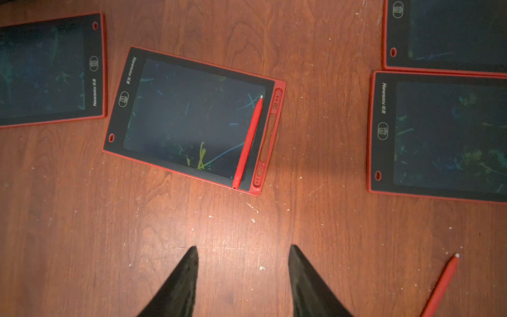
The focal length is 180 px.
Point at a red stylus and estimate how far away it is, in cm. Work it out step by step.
Location: (248, 143)
Edge pixels: (234, 188), (261, 98)
Apparent size = √((261 − 234)² + (188 − 98)²) = 94 px
Real size ≈ 11.5 cm
Distance from the camera = focal length × real size ÷ apparent size = 180 × 11.5 ÷ 94 = 22.0 cm
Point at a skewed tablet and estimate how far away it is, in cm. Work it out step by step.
Location: (46, 69)
Edge pixels: (46, 21), (56, 121)
Apparent size = √((56 − 46)² + (121 − 21)²) = 100 px
Real size ≈ 13.7 cm
Distance from the camera = focal length × real size ÷ apparent size = 180 × 13.7 ÷ 100 = 24.7 cm
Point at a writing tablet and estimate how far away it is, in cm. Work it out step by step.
Location: (189, 115)
Edge pixels: (116, 97), (275, 140)
Apparent size = √((275 − 116)² + (140 − 97)²) = 165 px
Real size ≈ 22.3 cm
Distance from the camera = focal length × real size ÷ apparent size = 180 × 22.3 ÷ 165 = 24.3 cm
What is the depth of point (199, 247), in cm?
22.8
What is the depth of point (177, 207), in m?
0.23
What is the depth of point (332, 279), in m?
0.22
